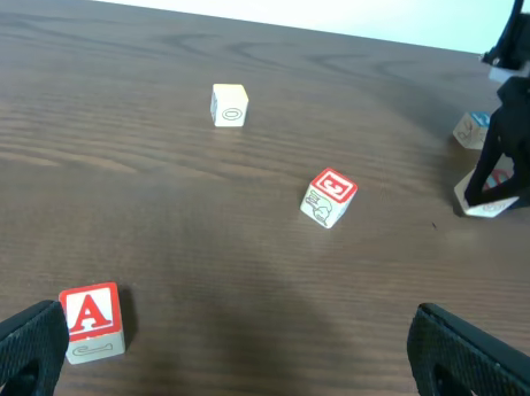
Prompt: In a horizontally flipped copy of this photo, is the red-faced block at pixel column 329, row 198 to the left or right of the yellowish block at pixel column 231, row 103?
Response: left

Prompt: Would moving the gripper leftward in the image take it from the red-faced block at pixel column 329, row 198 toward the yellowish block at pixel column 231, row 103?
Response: yes

